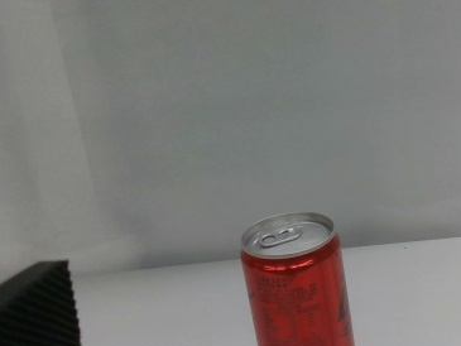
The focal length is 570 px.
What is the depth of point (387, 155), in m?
0.59
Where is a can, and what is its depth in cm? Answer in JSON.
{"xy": [291, 241], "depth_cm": 30.5}
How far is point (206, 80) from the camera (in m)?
0.57
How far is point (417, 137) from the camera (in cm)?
58.4
